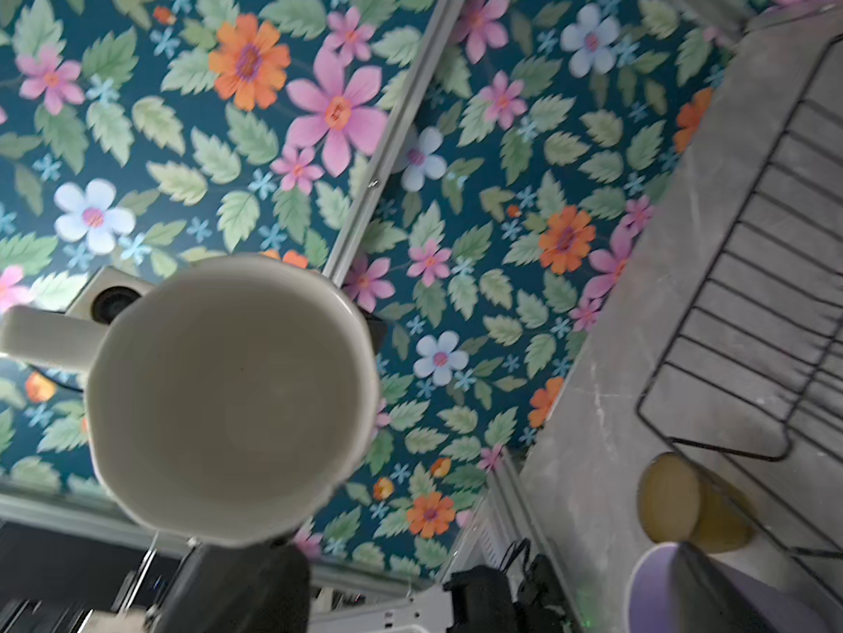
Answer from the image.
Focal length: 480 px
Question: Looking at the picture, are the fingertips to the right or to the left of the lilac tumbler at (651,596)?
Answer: left

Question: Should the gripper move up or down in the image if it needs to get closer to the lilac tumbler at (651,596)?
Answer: down

